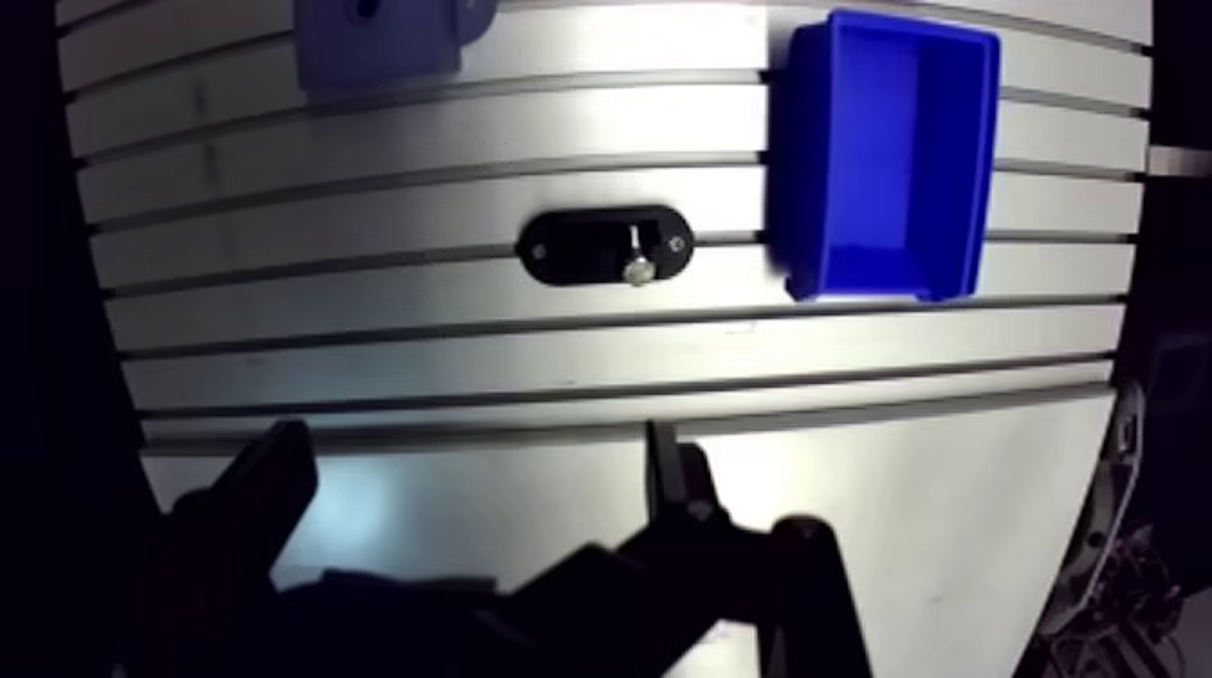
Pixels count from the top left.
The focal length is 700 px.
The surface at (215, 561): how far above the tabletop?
328mm

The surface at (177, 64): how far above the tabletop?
0mm

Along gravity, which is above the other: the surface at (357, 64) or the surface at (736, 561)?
The surface at (736, 561)

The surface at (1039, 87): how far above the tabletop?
0mm

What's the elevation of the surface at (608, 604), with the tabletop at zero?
337mm

